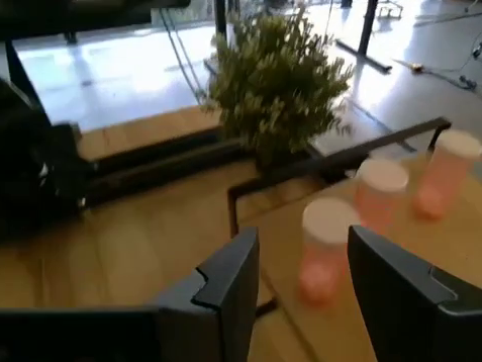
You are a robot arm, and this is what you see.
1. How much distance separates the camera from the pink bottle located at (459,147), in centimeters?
19.9 centimeters.
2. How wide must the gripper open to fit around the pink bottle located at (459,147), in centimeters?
2.3 centimeters.
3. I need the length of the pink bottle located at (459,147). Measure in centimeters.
6.4 centimeters.
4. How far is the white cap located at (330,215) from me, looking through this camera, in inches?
6.0 inches.
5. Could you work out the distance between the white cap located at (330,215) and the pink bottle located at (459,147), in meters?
0.104 meters.
